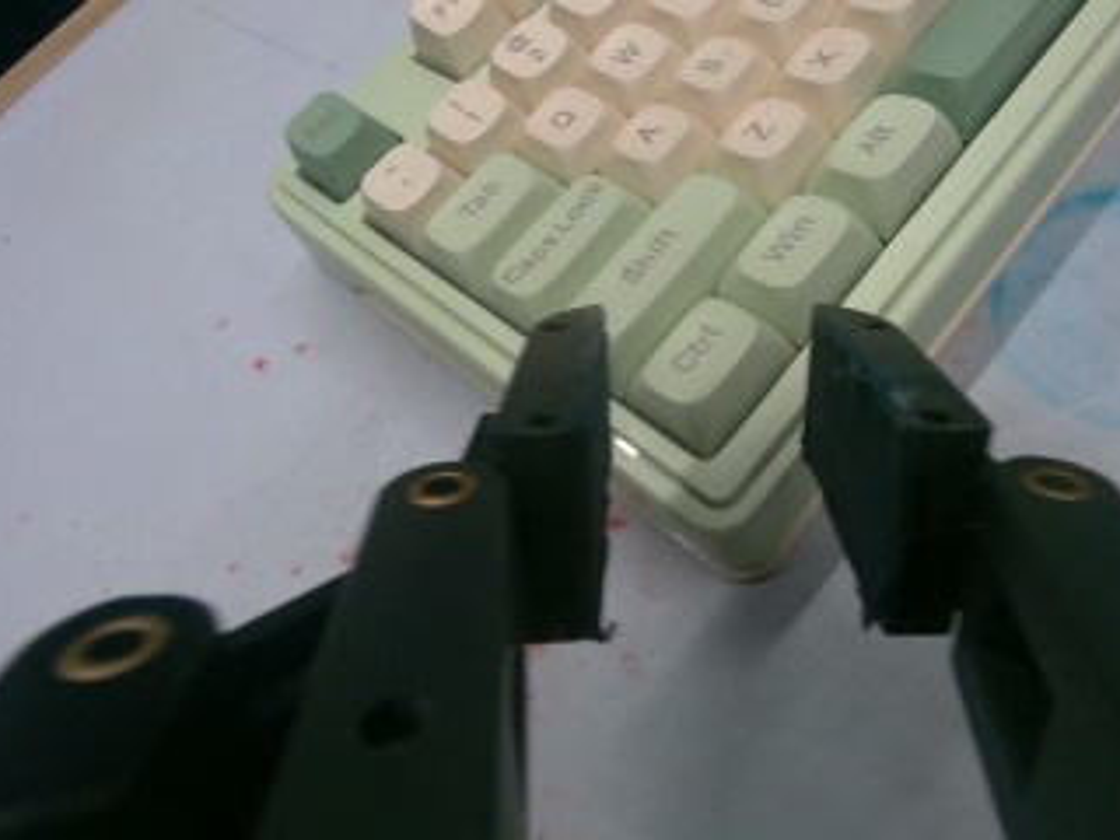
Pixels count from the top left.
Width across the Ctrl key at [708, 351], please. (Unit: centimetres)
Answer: 2.1
